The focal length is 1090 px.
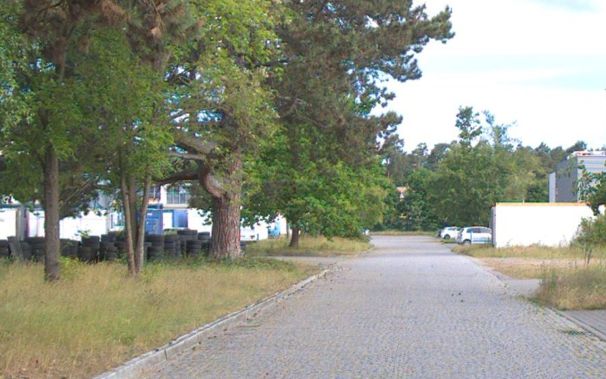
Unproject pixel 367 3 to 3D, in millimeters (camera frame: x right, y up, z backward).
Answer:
(1833, 5009, -30938)

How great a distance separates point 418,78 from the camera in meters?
38.5

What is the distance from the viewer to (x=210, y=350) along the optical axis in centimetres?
1496

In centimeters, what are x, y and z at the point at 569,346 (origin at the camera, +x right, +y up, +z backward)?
(365, -205, -1464)

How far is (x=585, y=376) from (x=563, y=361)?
1.32 metres

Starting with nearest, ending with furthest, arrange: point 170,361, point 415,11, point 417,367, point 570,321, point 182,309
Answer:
point 417,367
point 170,361
point 182,309
point 570,321
point 415,11

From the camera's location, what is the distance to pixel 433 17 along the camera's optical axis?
37.0 meters

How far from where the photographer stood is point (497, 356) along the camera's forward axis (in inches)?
535

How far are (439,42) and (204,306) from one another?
19453 millimetres

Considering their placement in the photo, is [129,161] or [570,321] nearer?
[570,321]

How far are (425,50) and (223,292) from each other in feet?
65.6

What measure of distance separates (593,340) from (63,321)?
300 inches

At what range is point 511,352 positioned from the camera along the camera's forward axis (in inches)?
544

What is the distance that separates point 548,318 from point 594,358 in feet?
21.9

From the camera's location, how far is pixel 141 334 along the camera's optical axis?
1398 cm

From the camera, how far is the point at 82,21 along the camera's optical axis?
12030 millimetres

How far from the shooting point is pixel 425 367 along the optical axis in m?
12.2

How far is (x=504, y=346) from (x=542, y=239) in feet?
153

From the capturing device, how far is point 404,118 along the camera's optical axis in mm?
41650

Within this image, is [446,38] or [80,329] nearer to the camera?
[80,329]

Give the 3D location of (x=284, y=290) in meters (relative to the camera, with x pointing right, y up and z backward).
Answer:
(-0.44, -2.36, -26.99)

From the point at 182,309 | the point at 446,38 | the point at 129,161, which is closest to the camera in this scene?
the point at 182,309
